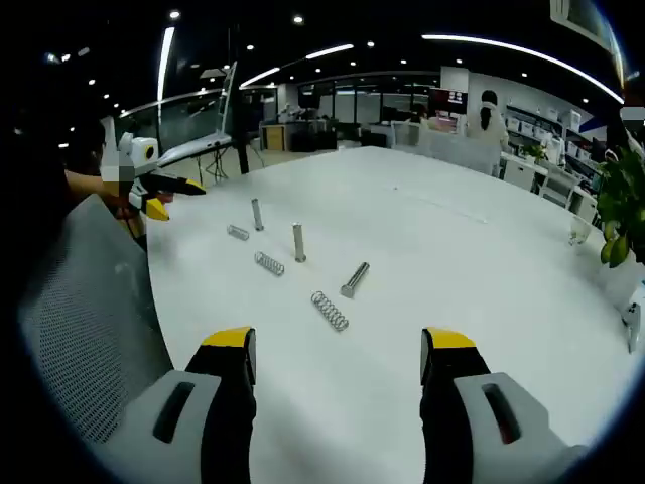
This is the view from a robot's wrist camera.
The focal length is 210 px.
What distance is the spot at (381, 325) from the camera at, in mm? 211
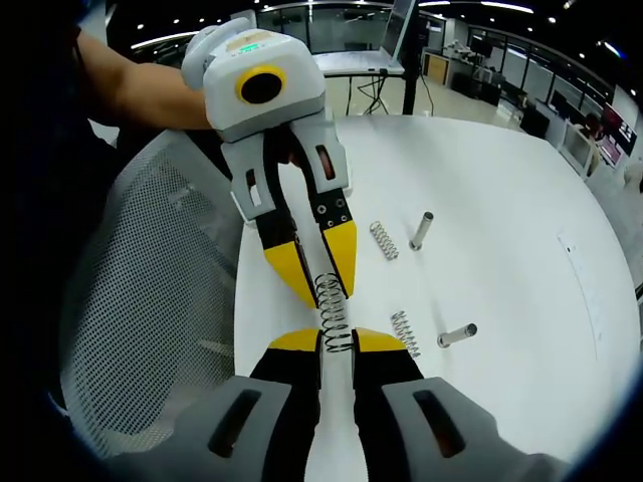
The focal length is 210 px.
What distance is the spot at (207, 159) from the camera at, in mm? 257
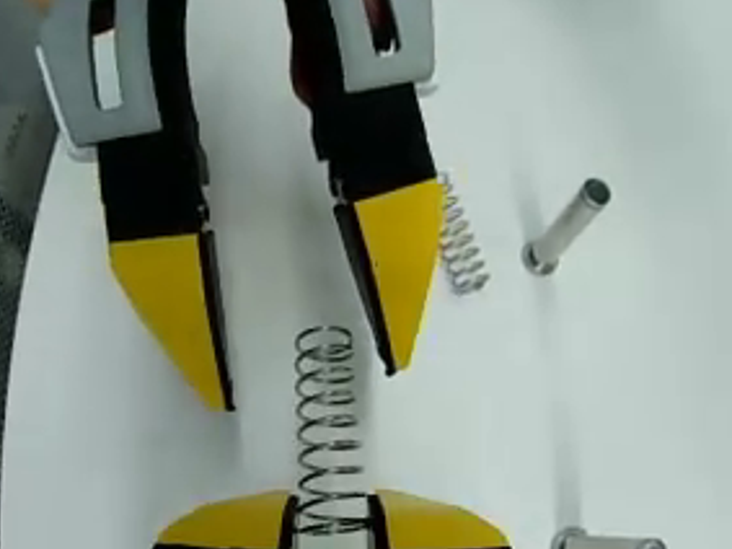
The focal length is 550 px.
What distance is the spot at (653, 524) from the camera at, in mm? 190
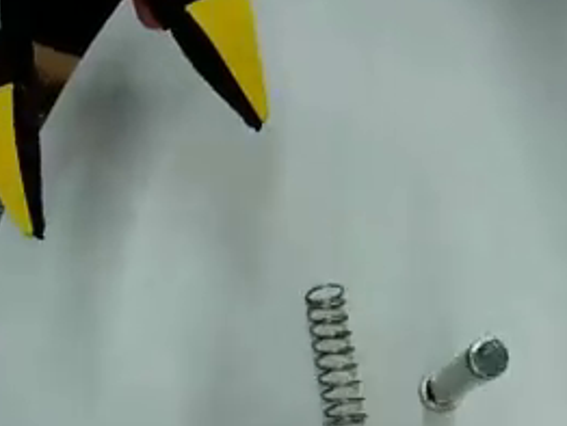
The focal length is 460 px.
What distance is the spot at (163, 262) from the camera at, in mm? 193
